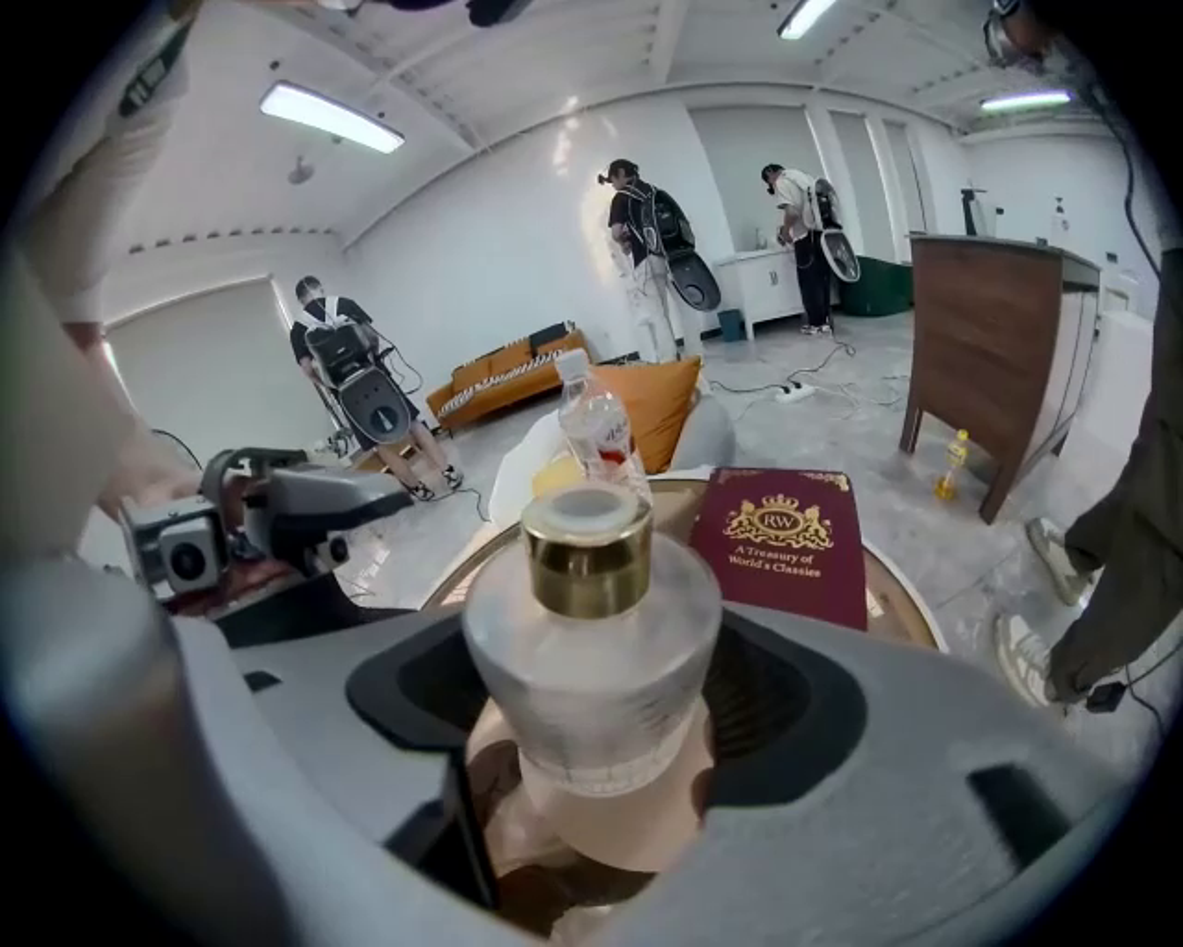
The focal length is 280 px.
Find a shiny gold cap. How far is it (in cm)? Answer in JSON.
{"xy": [590, 550], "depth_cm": 5.9}
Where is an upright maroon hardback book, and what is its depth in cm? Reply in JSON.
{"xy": [782, 539], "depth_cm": 22.2}
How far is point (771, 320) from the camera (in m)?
2.639
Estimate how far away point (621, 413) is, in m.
0.282
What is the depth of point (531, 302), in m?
2.792
